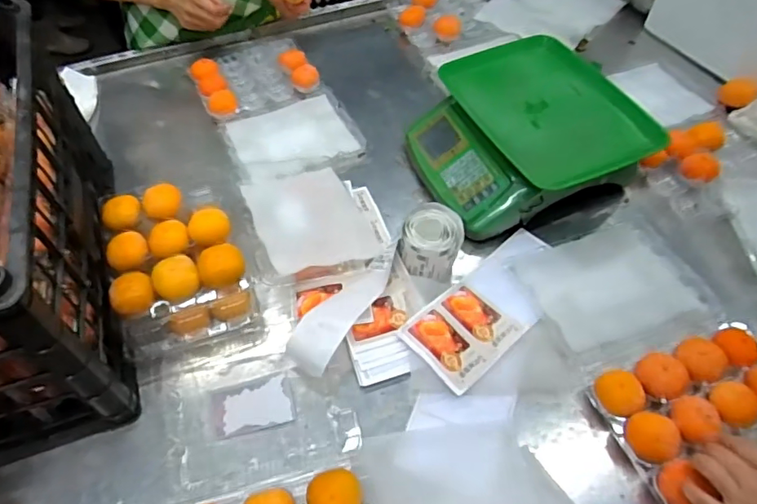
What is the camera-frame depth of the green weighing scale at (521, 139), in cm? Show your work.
Edges: (424, 189), (636, 102)
Actual size parallel to the image plane ≈ 35.4 cm
Size in pixels = √((636 - 424)² + (189 - 102)²) = 229 px
Focal length ≈ 530 px
Depth = focal length · actual size / size in pixels = 530 · 35.4 / 229 = 81.9 cm
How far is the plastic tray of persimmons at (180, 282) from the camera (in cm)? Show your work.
Edges: (150, 186), (198, 346)
Actual size parallel to the image plane ≈ 22.5 cm
Size in pixels = √((198 - 150)² + (346 - 186)²) = 167 px
Depth = focal length · actual size / size in pixels = 530 · 22.5 / 167 = 71.4 cm
